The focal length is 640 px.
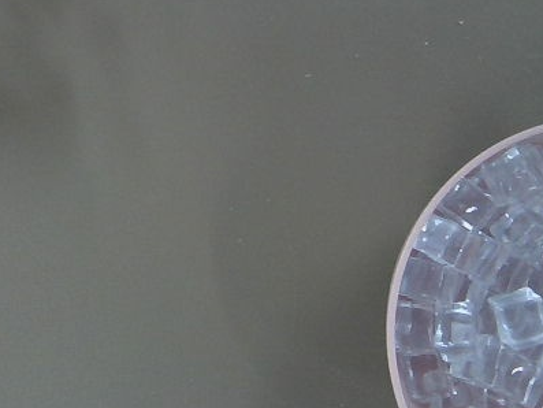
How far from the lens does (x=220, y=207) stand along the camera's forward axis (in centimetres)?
38.7

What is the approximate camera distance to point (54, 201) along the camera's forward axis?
383 millimetres

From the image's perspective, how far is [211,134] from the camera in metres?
0.387

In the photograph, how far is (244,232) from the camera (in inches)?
15.24

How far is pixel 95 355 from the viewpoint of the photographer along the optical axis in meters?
0.383

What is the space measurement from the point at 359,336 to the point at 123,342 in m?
0.141

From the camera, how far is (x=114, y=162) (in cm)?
38.5

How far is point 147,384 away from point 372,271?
0.494ft

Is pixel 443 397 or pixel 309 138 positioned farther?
pixel 309 138

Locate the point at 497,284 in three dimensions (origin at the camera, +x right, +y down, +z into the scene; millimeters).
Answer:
(114, 40, 334)

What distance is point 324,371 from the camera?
388 millimetres

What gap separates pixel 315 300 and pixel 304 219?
0.048 m

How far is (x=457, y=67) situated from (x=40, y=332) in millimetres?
300

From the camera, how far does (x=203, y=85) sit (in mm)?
387

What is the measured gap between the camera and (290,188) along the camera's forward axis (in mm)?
388

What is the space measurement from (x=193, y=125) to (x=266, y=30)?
0.242ft

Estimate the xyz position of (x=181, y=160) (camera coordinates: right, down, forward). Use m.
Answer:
(-0.055, -0.026, 0.386)

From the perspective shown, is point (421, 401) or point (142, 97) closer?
point (421, 401)

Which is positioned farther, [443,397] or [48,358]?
[48,358]

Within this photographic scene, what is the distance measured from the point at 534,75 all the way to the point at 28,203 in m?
0.318

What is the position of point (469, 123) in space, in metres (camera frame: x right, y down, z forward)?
(0.120, -0.049, 0.393)
